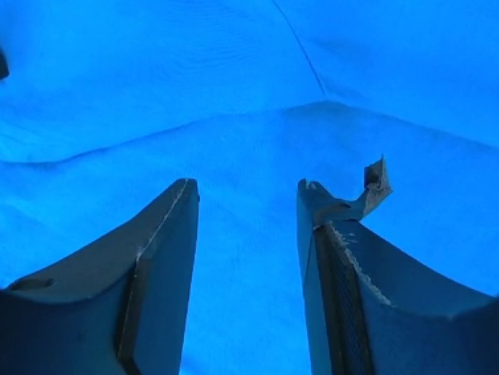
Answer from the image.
What is the distance that the fingertips are from the blue cloth located at (x=248, y=5)?
Options: 15 centimeters | 10 centimeters
Answer: 10 centimeters
